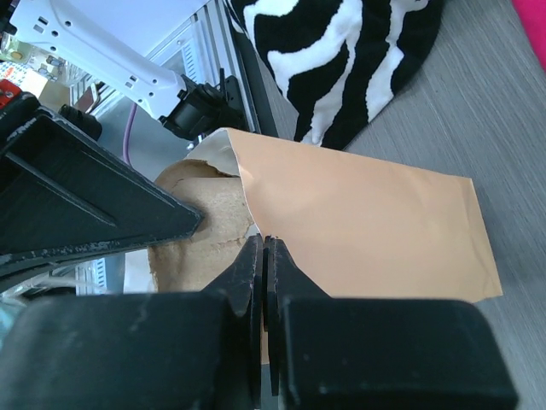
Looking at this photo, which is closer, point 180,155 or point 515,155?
point 515,155

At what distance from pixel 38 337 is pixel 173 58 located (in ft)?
2.677

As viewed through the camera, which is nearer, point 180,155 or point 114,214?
point 114,214

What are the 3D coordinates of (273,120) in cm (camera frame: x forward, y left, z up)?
(57.1, 0.1, 14.3)

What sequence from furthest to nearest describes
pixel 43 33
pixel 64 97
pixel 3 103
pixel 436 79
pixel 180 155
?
pixel 64 97
pixel 180 155
pixel 436 79
pixel 43 33
pixel 3 103

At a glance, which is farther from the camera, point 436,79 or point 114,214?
point 436,79

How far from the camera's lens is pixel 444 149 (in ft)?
1.364

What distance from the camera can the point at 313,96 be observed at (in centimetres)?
44.8

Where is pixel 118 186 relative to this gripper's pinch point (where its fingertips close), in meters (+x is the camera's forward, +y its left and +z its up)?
(0.000, 0.067, 0.026)

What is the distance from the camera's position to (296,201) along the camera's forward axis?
16.5 cm

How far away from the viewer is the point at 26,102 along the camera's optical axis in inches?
5.06

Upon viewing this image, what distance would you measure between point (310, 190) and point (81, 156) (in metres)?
0.108

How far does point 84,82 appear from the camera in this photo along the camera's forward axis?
93.8 centimetres

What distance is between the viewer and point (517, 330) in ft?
0.106

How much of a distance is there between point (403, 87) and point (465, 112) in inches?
3.48

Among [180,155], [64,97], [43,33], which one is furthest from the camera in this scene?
[64,97]

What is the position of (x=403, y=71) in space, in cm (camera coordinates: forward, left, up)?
(43.2, -16.9, 17.4)

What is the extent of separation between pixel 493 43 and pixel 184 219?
445 millimetres

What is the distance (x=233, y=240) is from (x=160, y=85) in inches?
14.21

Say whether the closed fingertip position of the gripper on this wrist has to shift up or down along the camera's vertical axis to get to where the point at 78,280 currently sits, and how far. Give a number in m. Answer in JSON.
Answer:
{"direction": "down", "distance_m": 0.168}

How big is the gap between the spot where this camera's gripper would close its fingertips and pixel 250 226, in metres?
0.017

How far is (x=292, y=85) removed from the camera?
0.459 meters

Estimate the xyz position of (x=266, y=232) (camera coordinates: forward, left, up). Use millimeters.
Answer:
(148, 3, -12)

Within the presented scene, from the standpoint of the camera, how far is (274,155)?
164 mm

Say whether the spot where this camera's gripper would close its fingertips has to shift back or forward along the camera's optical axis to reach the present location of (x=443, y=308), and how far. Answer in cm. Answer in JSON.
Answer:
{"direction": "back", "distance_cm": 11.5}

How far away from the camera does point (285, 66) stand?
1.470ft

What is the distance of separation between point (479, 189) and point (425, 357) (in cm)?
42.5
